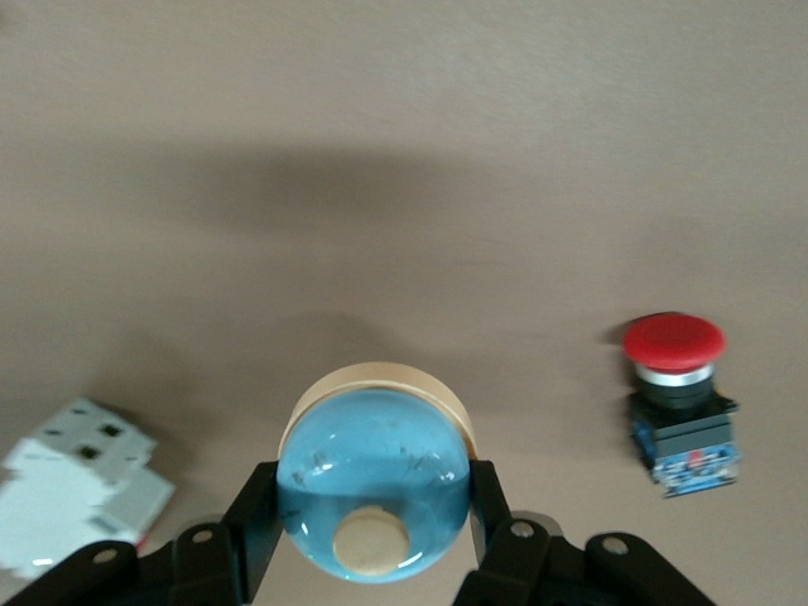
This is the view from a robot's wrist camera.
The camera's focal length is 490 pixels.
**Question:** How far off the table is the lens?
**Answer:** Approximately 20.9 cm.

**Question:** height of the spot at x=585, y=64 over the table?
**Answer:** Approximately 0.0 cm.

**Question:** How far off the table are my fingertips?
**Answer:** Approximately 7.5 cm.

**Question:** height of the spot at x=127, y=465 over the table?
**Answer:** Approximately 2.0 cm.

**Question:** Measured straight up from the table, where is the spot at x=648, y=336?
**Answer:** Approximately 1.6 cm.

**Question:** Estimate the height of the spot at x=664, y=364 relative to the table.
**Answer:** Approximately 3.0 cm.

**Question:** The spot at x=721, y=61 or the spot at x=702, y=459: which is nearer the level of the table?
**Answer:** The spot at x=721, y=61.

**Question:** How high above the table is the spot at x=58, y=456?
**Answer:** Approximately 3.4 cm.

